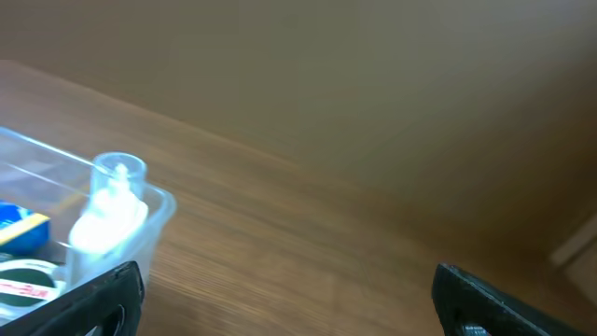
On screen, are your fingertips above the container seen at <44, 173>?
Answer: No.
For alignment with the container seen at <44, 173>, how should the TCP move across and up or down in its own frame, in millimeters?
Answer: Left 236 millimeters, down 50 millimeters.
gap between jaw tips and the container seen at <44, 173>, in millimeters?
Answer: Roughly 301 millimeters.
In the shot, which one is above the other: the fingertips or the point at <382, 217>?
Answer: The point at <382, 217>.
